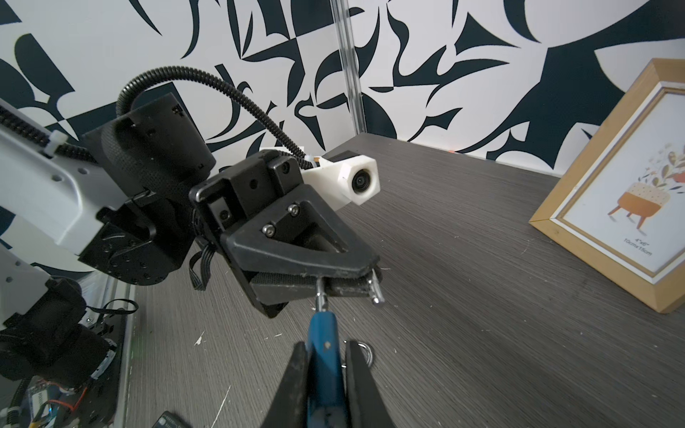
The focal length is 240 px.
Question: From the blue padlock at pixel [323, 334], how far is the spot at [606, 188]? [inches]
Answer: 14.9

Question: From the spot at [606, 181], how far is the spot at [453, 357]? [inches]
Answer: 10.2

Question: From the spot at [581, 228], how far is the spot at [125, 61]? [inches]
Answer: 31.5

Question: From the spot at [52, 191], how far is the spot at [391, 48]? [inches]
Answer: 27.1

